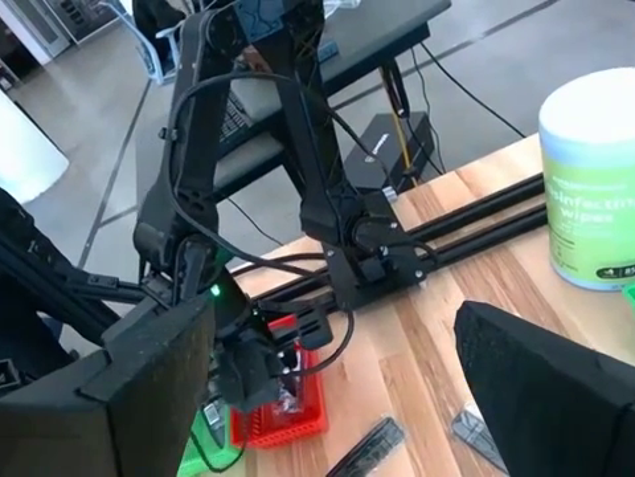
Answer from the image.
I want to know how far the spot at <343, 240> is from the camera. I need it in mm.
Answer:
approx. 525 mm
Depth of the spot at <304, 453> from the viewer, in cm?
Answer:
approx. 49.7 cm
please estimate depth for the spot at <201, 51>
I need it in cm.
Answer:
approx. 34.9 cm
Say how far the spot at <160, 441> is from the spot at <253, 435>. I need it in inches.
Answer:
approx. 19.1 in
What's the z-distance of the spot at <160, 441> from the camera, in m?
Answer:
approx. 0.074 m
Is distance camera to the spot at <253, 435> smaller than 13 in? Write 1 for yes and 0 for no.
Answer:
0
